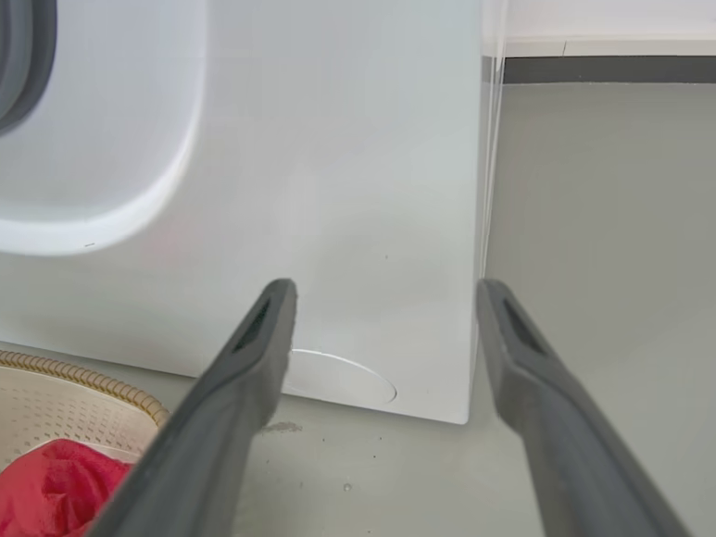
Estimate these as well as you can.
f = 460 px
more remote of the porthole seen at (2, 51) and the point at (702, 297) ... the point at (702, 297)
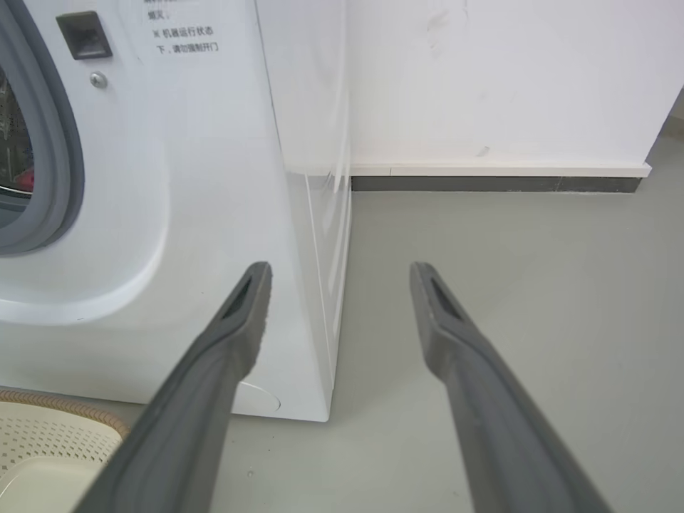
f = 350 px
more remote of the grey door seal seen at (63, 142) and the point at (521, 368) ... the point at (521, 368)
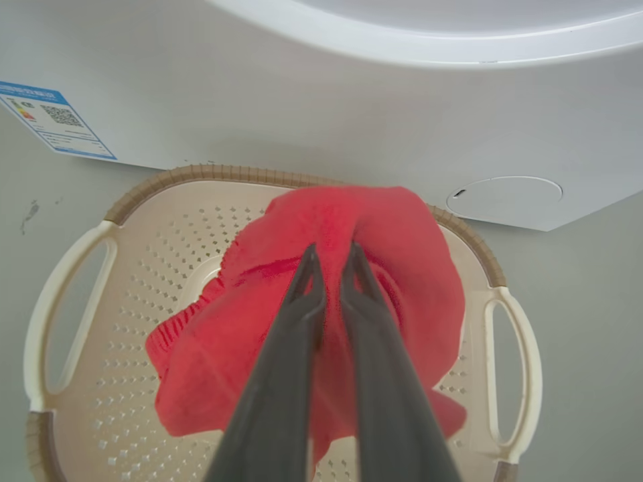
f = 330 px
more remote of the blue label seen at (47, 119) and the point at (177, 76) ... the blue label seen at (47, 119)
